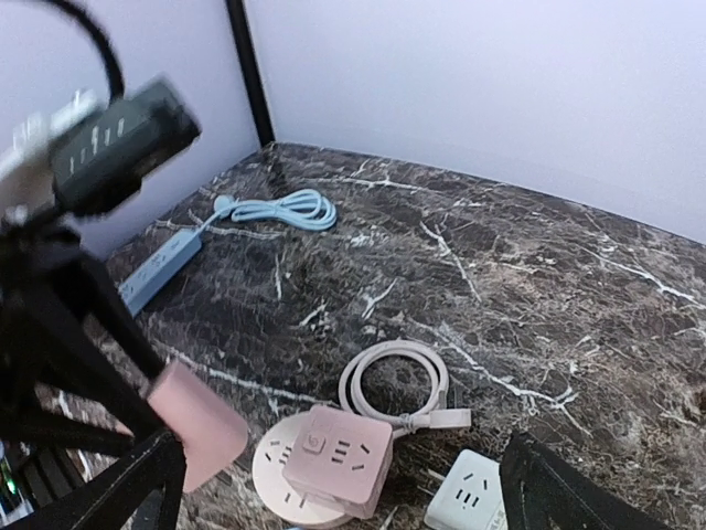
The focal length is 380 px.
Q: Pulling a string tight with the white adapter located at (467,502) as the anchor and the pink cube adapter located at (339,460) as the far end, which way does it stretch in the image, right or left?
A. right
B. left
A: B
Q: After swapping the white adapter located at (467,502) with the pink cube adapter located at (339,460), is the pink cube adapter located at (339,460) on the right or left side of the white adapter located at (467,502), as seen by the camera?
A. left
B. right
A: B
